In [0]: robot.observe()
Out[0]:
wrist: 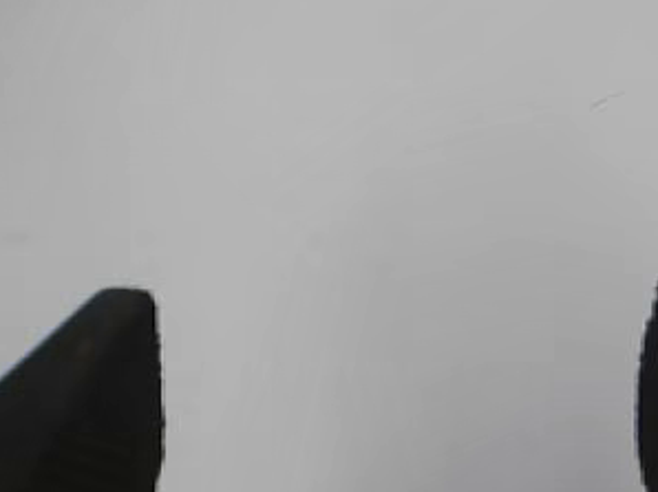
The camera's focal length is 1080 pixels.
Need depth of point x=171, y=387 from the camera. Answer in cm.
34.2 cm
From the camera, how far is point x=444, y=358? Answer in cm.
33.9 cm
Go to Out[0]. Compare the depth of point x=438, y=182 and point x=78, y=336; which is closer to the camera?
Point x=78, y=336
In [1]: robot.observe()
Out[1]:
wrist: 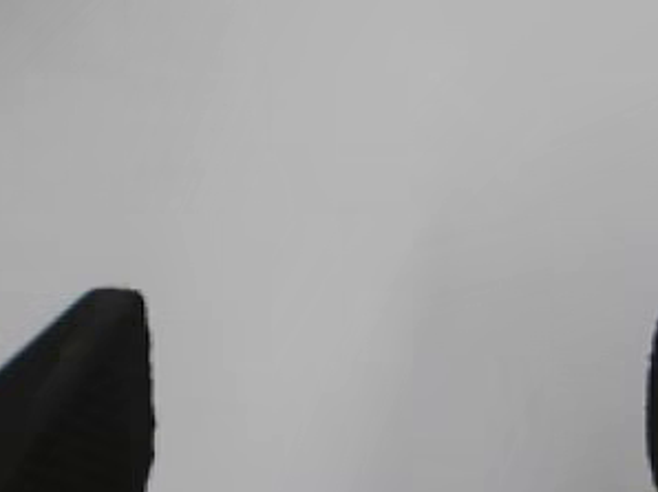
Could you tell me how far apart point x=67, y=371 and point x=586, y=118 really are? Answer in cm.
30.7 cm
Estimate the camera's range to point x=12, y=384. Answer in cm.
9.8 cm
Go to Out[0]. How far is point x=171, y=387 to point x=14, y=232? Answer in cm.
8.0 cm
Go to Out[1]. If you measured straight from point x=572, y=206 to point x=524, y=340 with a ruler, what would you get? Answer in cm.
5.2 cm
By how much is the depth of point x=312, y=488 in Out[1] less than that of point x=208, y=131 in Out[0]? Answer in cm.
6.0 cm
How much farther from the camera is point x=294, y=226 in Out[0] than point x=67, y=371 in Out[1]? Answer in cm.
26.5 cm
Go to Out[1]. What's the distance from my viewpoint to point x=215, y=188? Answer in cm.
37.5 cm
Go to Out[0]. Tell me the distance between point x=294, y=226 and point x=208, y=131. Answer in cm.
5.0 cm
